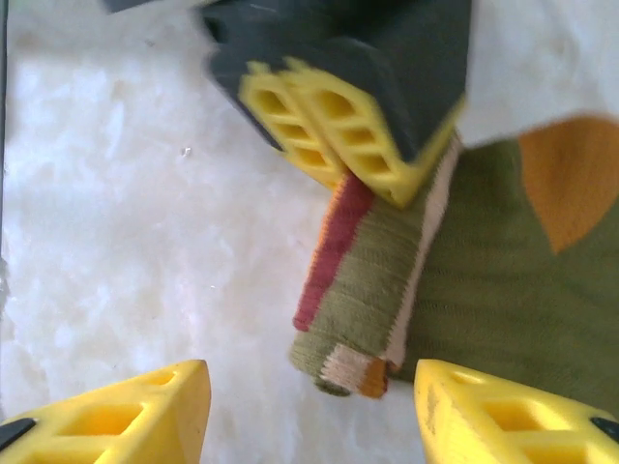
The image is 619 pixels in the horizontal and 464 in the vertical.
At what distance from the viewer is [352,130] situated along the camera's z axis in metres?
0.098

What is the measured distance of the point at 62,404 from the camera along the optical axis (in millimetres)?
69

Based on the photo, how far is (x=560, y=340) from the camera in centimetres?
13.1

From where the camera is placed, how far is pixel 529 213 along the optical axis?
14.3 cm

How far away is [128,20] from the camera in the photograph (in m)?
0.194

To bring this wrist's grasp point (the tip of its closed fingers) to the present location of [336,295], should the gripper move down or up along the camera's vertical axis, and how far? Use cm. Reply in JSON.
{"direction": "up", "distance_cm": 1.8}

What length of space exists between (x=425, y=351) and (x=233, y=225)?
0.089 meters

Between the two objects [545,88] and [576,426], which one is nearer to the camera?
[576,426]

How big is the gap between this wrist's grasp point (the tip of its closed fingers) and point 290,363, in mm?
50

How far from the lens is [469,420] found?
0.064 m

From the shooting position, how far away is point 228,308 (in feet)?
0.489

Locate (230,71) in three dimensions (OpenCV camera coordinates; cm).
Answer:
(-2.0, -4.2, 9.6)

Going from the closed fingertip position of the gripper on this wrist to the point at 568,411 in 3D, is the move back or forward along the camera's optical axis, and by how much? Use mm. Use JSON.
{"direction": "back", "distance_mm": 28}

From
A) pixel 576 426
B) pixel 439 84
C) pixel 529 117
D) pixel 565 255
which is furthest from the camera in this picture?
pixel 529 117

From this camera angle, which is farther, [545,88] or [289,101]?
[545,88]

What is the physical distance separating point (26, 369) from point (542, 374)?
0.635 feet

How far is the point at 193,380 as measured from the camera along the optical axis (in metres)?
0.082

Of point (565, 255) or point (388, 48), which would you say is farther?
point (565, 255)

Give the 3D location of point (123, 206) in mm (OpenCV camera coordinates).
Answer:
(-81, -13, 165)

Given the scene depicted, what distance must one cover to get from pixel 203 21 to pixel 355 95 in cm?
4.1

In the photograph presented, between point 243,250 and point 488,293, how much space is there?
0.311ft

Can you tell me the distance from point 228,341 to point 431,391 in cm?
8.6

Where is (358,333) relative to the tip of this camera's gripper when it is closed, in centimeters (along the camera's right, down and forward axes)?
(1.3, -0.7, 1.6)

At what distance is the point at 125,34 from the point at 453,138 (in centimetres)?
17.0

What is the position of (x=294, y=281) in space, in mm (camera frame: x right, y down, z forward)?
(-6, 18, 150)

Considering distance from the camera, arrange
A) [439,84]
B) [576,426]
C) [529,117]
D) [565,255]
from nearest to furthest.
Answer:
1. [576,426]
2. [439,84]
3. [565,255]
4. [529,117]

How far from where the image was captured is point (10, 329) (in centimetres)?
15.5
